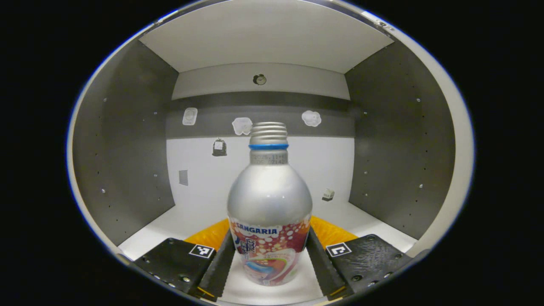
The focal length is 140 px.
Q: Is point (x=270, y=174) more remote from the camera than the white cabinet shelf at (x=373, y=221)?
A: no
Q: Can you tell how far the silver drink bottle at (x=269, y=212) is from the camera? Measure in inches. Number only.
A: 2.6
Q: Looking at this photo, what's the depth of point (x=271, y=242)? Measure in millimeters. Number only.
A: 65
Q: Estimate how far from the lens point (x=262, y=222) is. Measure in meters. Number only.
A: 0.064
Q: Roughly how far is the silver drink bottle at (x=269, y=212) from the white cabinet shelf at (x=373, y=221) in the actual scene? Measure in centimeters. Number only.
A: 27.9
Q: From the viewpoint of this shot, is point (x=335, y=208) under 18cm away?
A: no
